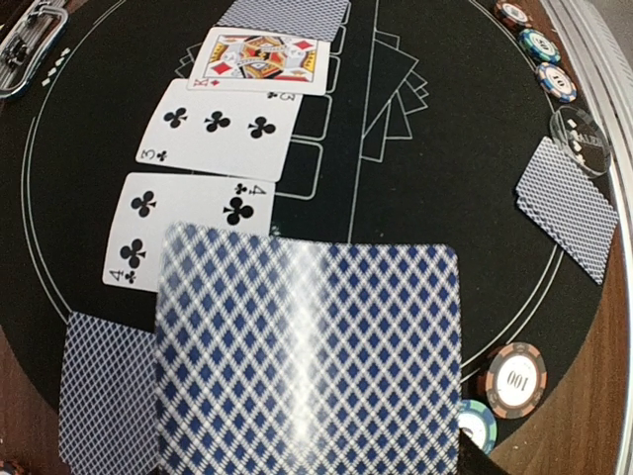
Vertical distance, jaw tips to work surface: 49 millimetres.
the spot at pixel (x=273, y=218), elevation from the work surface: 0 millimetres.
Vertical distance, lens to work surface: 152 millimetres.
